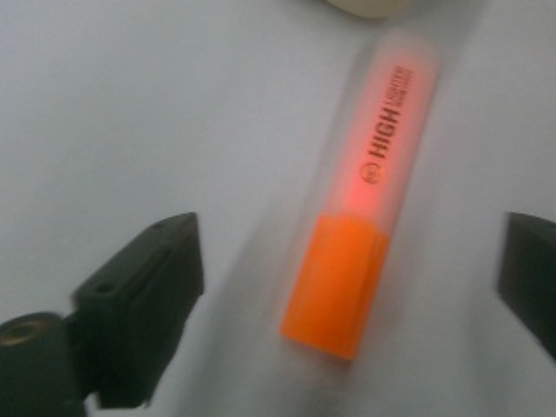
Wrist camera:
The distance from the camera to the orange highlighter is 11 cm.
